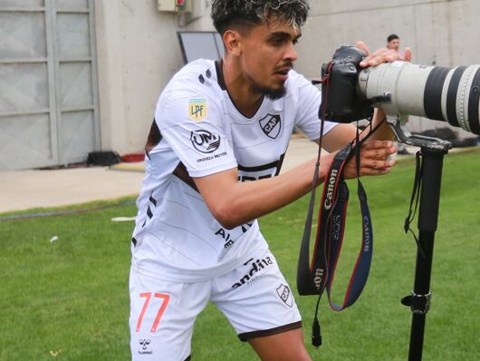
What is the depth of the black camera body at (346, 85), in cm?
275.6
